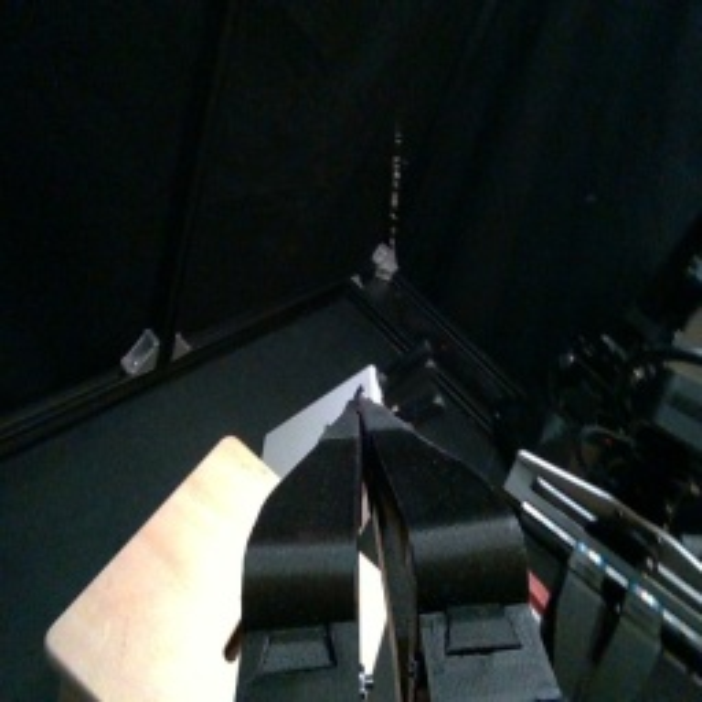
Operator: Depth of the spot at (459, 634) from the viewer?
Robot: 70 millimetres.
Operator: Say the depth of the spot at (514, 574).
Robot: 72 millimetres.
Operator: Compute the depth of the spot at (489, 582) in camera coordinates.
Robot: 71 millimetres.
